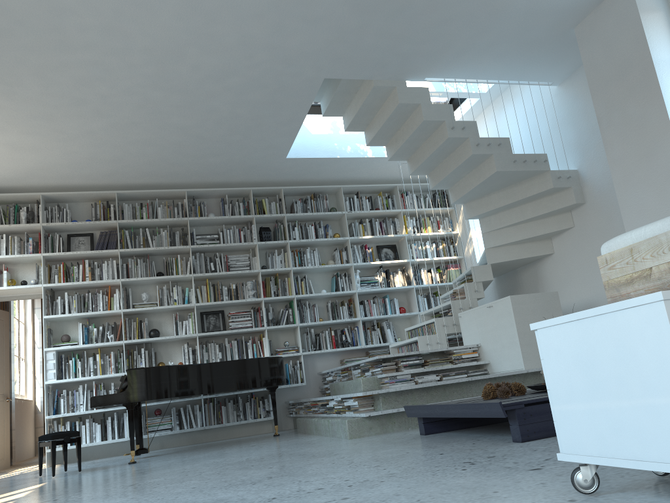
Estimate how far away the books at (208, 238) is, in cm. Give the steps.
Edges: (196, 237), (218, 237)
Actual size ~ 29.4 cm
Size in pixels = 218 - 196 = 22 px
Focal length ~ 580 px
Distance = focal length * actual size / size in pixels = 580 * 29.4 / 22 = 775.1 cm
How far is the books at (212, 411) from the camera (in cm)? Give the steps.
Edges: (211, 402), (213, 425)
Actual size ~ 27.4 cm
Size in pixels = sqrt((213 - 211)**2 + (425 - 402)**2) = 23 px
Distance = focal length * actual size / size in pixels = 580 * 27.4 / 23 = 691.0 cm
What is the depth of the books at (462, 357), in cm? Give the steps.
Edges: (451, 358), (479, 356)
Actual size ~ 27.8 cm
Size in pixels = sqrt((479 - 451)**2 + (358 - 356)**2) = 28 px
Distance = focal length * actual size / size in pixels = 580 * 27.8 / 28 = 575.9 cm
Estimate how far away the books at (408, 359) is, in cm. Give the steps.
Edges: (394, 360), (423, 360)
Actual size ~ 27.8 cm
Size in pixels = 423 - 394 = 29 px
Distance = focal length * actual size / size in pixels = 580 * 27.8 / 29 = 556.0 cm
